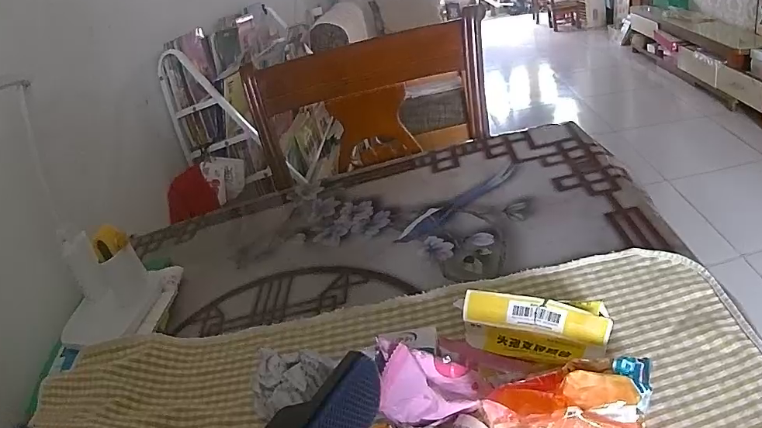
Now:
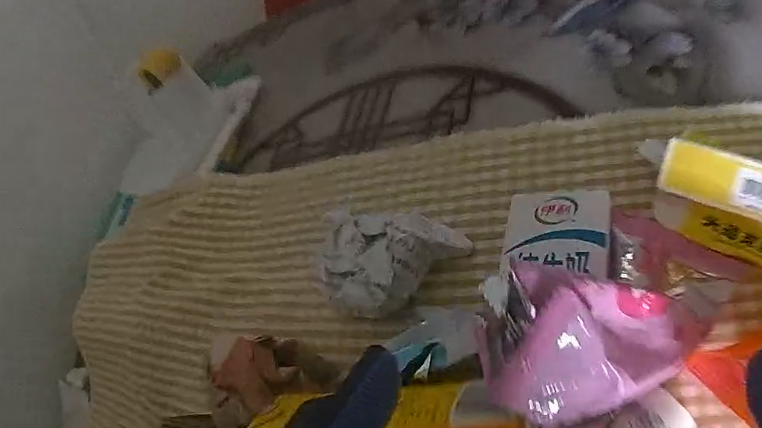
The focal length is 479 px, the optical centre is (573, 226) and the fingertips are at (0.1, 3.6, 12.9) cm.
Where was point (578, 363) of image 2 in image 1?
[412, 391]
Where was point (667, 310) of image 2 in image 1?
[467, 374]
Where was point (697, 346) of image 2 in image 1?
[488, 394]
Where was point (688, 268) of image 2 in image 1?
[491, 369]
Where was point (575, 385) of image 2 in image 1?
[412, 402]
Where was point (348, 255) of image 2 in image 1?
[275, 374]
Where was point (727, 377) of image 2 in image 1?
[507, 409]
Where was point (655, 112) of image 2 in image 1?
[468, 284]
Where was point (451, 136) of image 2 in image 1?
[335, 311]
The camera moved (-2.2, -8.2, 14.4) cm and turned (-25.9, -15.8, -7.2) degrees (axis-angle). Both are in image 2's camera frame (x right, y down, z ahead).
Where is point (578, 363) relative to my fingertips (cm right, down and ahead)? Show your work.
Same point in image 1: (412, 391)
Lens distortion: too large to triangulate
Depth ≈ 14.1 cm
Right of the camera ≈ 0.2 cm
Down from the camera ≈ 4.2 cm
Offset = (right, down, depth) − fingertips = (0.2, 4.2, 14.1) − (0.1, 3.6, 12.9) = (0.1, 0.6, 1.2) cm
Between the fingers? maybe
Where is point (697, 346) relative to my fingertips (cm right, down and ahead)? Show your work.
Same point in image 1: (488, 394)
Lens distortion: small
Corrected for the turn = (488, 394) rotated by (25.9, 15.8, 7.2) degrees = (618, 166)
Shift in y = 166 − 346 = -180 px
Pixels from centre = 166 − 226 = -60 px
Depth = (focal length × move down − pixels from centre × move ahead) ÷ shift = (479 × (-8.2) − (-60) × 14.4) ÷ (-180) = (-3927.8 − (-864)) ÷ (-180) = -3063.8 ÷ (-180) = 17.0 cm
Right of the camera ≈ 4.7 cm
Down from the camera ≈ 4.5 cm
Offset = (right, down, depth) − fingertips = (4.7, 4.5, 17.0) − (0.1, 3.6, 12.9) = (4.6, 0.9, 4.1) cm
Between the fingers? no
